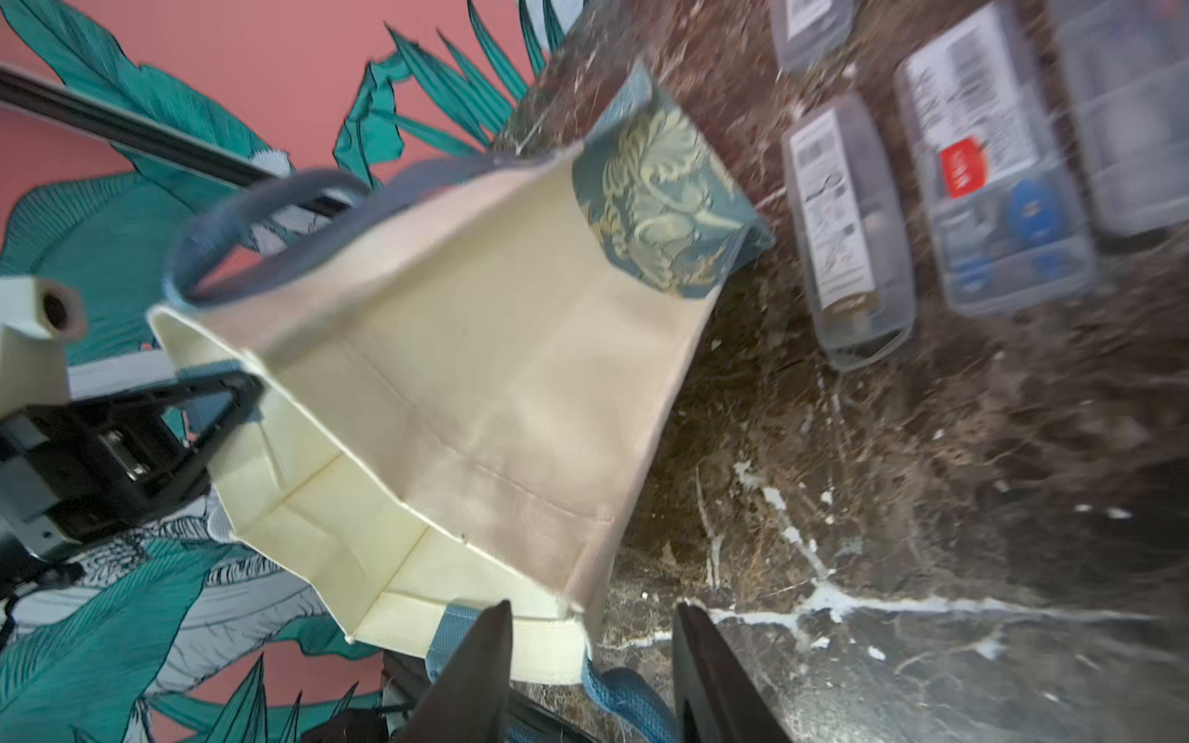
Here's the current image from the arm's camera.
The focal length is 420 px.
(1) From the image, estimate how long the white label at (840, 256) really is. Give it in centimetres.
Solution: It measures roughly 9.8 cm.
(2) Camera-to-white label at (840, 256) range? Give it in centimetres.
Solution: It's roughly 21.1 cm from the lens.
